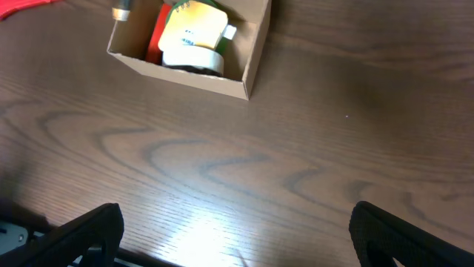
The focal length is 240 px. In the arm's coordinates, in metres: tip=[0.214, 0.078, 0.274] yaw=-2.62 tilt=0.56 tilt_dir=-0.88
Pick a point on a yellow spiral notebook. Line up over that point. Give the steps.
Yellow spiral notebook: pixel (198, 21)
Going straight down, the gripper lands at: (254, 177)
Gap right in the picture ≈ -0.067 m
Gap up in the picture ≈ 0.198 m
Picture right, in the arm's axes = (cos(yaw), sin(yaw)) = (cos(-2.62), sin(-2.62)) = (-0.867, -0.498)
Picture up, in the arm's axes = (-sin(yaw), cos(yaw)) = (0.498, -0.867)
Move = gap right · picture right + gap up · picture up = -0.067 · (-0.867, -0.498) + 0.198 · (0.498, -0.867) = (0.157, -0.138) m
New position = tip + move = (0.214, 0.078) + (0.157, -0.138) = (0.371, -0.060) m
Length of the move = √(0.157² + (-0.138)²) = 0.209 m
Lined up before moving (within 0.02 m)? 0.209 ≥ 0.02, so no
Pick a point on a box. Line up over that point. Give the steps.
Box: pixel (247, 12)
Going straight down, the gripper lands at: (254, 177)
Gap right in the picture ≈ -0.010 m
Gap up in the picture ≈ 0.258 m
Picture right, in the arm's axes = (cos(yaw), sin(yaw)) = (cos(-2.62), sin(-2.62)) = (-0.867, -0.498)
Picture up, in the arm's axes = (-sin(yaw), cos(yaw)) = (0.498, -0.867)
Move = gap right · picture right + gap up · picture up = -0.010 · (-0.867, -0.498) + 0.258 · (0.498, -0.867) = (0.137, -0.219) m
New position = tip + move = (0.214, 0.078) + (0.137, -0.219) = (0.351, -0.141) m
Length of the move = √(0.137² + (-0.219)²) = 0.258 m
Lined up before moving (within 0.02 m)? 0.258 ≥ 0.02, so no
